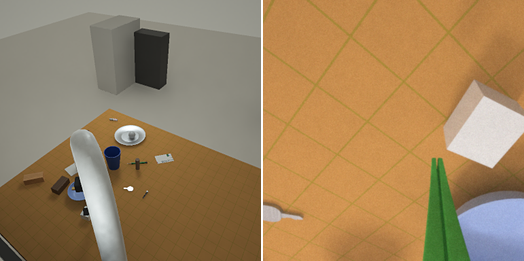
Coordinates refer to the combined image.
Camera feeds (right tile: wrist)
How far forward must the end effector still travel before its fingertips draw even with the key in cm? 4.4
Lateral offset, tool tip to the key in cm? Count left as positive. 14.9
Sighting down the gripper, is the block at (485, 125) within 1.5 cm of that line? no
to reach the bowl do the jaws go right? yes
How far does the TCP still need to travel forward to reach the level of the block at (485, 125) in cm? 2.2
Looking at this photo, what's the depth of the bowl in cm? 23.0
